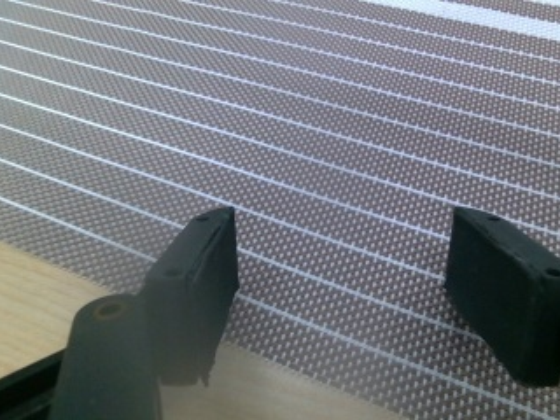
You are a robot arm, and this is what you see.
**Question:** Depth estimate for the point at <118, 207>, please. Measure in cm.
**Answer:** 13 cm

**Question:** Which would the camera see as farther away: the point at <126, 272> or the point at <497, 340>?
**Answer:** The point at <126, 272>

**Question:** Work out whether the point at <20, 364> or the point at <212, 84> is the more distant one.
**Answer:** The point at <212, 84>

